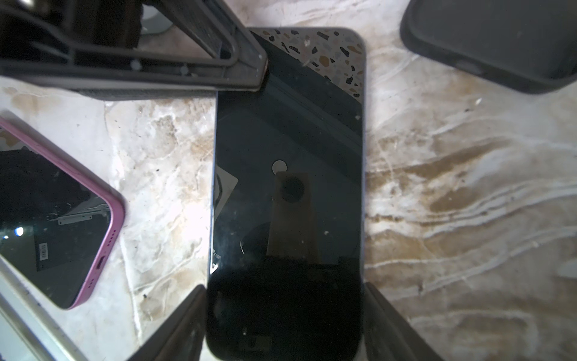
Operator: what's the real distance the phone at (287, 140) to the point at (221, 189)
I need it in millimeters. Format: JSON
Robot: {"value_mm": 39}
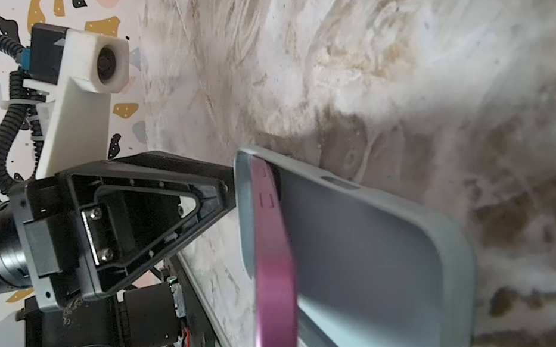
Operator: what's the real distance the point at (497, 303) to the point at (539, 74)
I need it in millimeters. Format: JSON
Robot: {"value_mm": 52}
